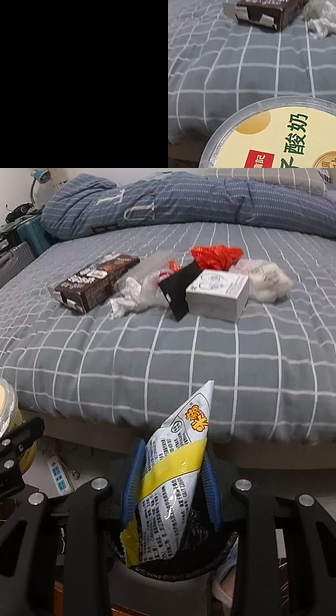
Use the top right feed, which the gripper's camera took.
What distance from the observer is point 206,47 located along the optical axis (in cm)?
30.8

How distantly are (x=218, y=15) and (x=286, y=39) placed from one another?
209 millimetres

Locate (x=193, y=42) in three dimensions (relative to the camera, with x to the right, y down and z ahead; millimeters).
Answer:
(-121, -83, 336)

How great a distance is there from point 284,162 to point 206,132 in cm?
20.1

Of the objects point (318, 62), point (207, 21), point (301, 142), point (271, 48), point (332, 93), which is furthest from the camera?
point (207, 21)

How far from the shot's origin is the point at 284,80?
219 millimetres

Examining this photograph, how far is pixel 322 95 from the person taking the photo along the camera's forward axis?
20.0 cm

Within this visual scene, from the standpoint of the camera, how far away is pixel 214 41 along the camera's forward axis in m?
0.31

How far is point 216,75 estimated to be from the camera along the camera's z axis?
9.75 inches

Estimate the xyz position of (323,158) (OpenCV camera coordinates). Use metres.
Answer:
(0.028, 0.031, 0.064)

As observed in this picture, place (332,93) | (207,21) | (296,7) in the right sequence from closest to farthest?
(332,93) → (296,7) → (207,21)

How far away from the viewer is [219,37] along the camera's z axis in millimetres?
312

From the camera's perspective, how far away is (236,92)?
22.9 centimetres

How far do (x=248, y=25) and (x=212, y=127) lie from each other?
7.40 inches

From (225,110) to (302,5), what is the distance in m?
0.24

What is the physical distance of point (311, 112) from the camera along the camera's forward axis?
0.273ft

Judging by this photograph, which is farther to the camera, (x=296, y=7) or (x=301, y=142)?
(x=296, y=7)

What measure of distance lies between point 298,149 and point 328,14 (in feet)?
0.83

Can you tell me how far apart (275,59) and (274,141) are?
0.18 meters

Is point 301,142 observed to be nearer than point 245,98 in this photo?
Yes

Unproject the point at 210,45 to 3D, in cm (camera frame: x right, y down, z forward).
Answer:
(-7.6, -6.9, 30.5)

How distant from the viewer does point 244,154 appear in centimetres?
7.3

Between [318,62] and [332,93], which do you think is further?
[318,62]
